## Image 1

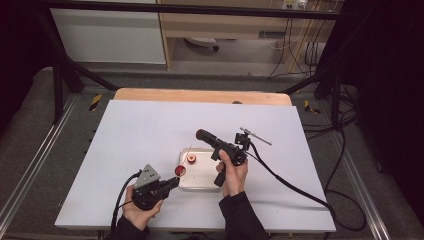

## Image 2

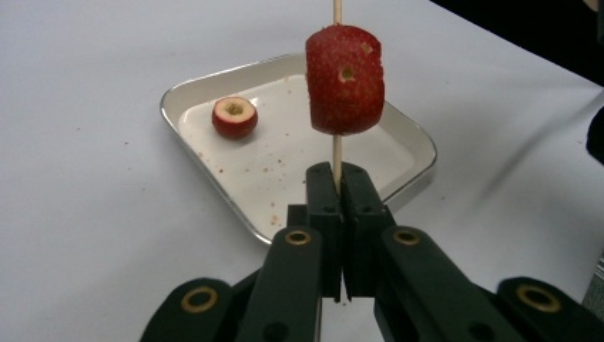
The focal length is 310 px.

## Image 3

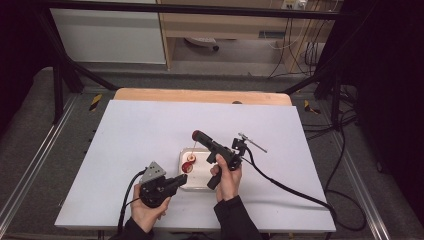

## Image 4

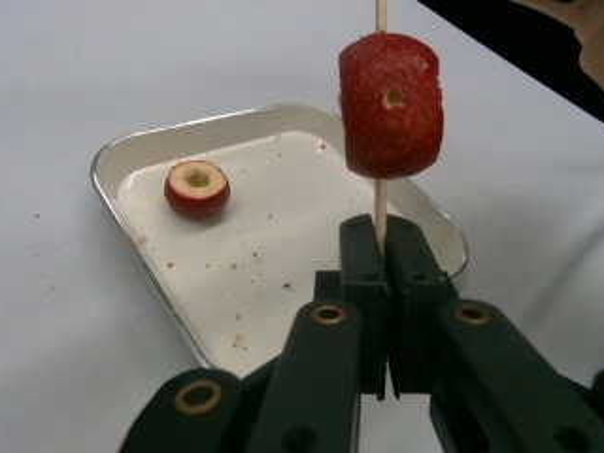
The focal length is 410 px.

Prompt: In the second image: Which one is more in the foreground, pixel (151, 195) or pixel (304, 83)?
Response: Pixel (151, 195).

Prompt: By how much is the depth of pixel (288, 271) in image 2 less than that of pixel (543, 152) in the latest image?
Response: 28.4 centimeters.

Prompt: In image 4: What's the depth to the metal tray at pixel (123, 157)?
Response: About 21.0 centimeters.

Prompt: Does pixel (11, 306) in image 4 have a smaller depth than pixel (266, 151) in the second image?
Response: Yes.

